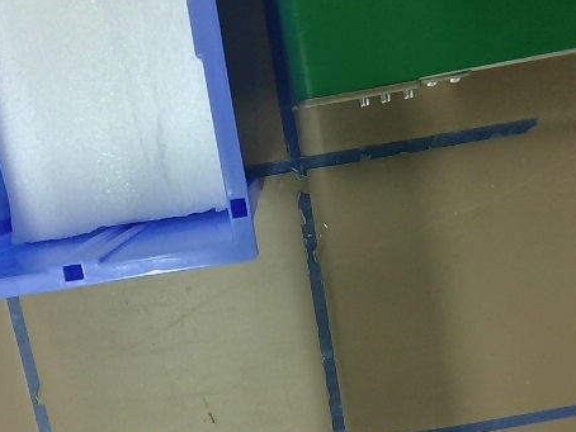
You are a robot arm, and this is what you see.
Between the point at <164, 57> and the point at <360, 398>, the one closer to the camera is the point at <164, 57>.
Between the point at <541, 205> and the point at <50, 283>, the one closer to the camera is the point at <50, 283>.
The point at <524, 71> is at a depth of 45.0 cm.
A straight line from the point at <524, 71> to the point at <164, 57> would be 26.6 cm long.
The segment joining the point at <461, 209> and the point at <541, 205> has a length of 6.3 cm.
The z-distance from the camera to the point at <546, 423> is 48.8 cm.
The photo places the point at <461, 209> at a depth of 46.3 cm.
